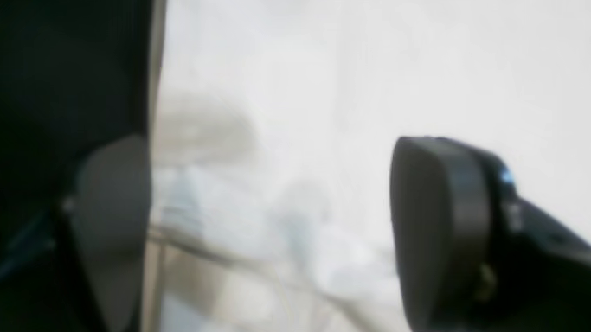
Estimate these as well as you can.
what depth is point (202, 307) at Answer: about 15.2 cm
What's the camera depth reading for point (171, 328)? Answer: about 15.1 cm
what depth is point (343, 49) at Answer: about 16.9 cm
